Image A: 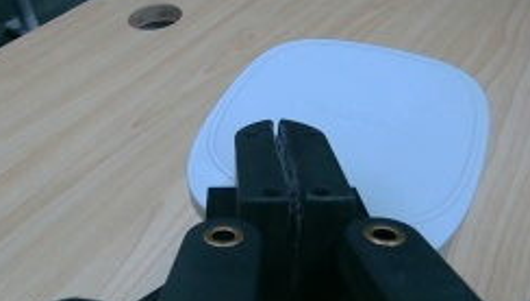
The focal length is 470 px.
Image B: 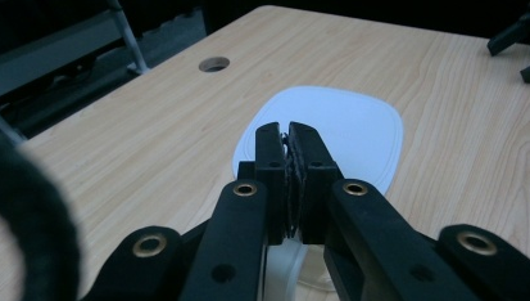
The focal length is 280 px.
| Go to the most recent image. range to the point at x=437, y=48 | 42.2cm |
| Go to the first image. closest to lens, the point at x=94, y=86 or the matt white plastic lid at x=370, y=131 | the matt white plastic lid at x=370, y=131 |
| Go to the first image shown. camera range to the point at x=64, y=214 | 26.1cm |
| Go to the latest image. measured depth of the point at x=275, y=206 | 8.4cm |
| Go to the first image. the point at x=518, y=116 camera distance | 31.2cm |
